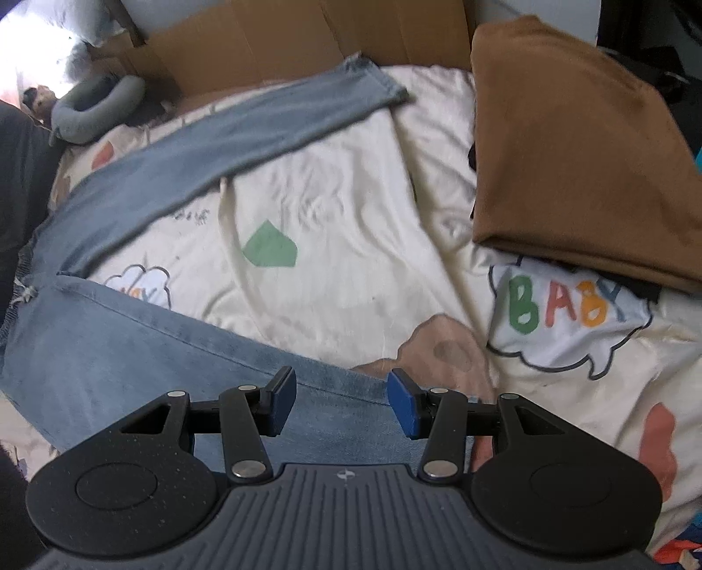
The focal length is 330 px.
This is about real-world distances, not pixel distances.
For the log: distance between point [236, 241] and point [609, 342]? A rough figure will do. The direct distance between point [236, 241] and point [609, 342] works out to 395 mm.
How far away from the viewer does the printed sheet at [351, 228] sit? A rough figure will do. The camera is separated from the printed sheet at [351, 228] by 324 mm.
Need depth of point [609, 342] from the camera. A rough figure will do. Point [609, 342] is at a depth of 219 mm.
Point [203, 175] is how far from the camera? A rough figure will do. The picture puts point [203, 175] at a depth of 424 mm.
